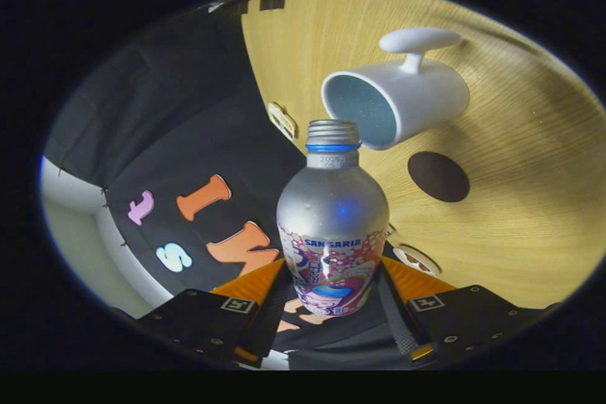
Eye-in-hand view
Q1. Give me the width of the bottle at (x=334, y=212), please.
1) 1.1 inches 2) 5.0 inches 3) 10.6 inches 4) 2.4 inches
A1. 4)

